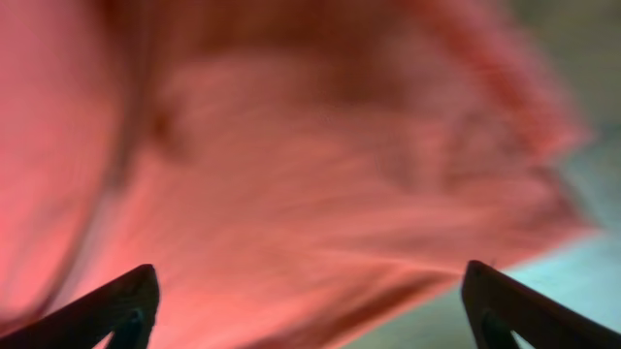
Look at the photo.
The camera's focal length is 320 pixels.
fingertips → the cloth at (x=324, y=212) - 2 inches
